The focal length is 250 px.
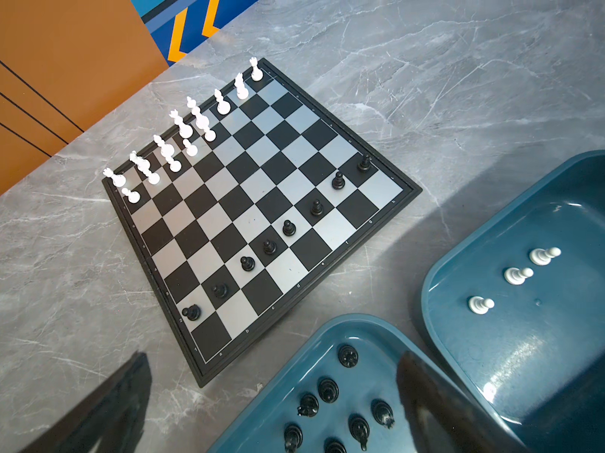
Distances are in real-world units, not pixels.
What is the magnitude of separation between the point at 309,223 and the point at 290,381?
0.520 ft

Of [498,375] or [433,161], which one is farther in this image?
[433,161]

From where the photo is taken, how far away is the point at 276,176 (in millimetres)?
331

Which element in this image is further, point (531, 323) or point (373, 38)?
point (373, 38)

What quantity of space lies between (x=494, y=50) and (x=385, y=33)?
0.156 m

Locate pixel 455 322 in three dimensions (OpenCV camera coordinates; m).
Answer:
(0.153, 0.090, 0.279)

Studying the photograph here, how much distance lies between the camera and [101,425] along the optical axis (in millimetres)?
63

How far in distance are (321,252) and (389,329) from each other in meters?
0.103

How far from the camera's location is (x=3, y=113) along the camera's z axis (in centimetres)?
34.7

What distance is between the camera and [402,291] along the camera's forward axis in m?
0.293

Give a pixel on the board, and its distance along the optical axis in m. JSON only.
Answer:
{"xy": [254, 204], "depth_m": 0.320}

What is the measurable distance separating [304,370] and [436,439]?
0.668 feet

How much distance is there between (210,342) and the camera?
26.9 cm

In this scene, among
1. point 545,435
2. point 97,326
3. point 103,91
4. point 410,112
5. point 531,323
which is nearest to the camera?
point 545,435

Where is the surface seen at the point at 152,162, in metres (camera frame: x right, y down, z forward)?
(-0.227, -0.091, 0.359)

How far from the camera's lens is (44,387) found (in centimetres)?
28.3

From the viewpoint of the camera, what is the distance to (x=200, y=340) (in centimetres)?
27.0

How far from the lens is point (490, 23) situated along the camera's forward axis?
0.414m
